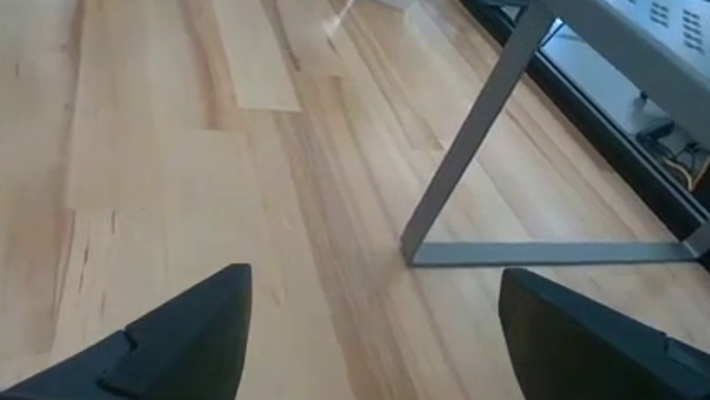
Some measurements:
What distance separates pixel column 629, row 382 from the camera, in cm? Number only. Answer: 7.1
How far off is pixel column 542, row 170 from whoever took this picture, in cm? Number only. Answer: 39.4
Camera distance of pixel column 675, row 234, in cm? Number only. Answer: 38.6
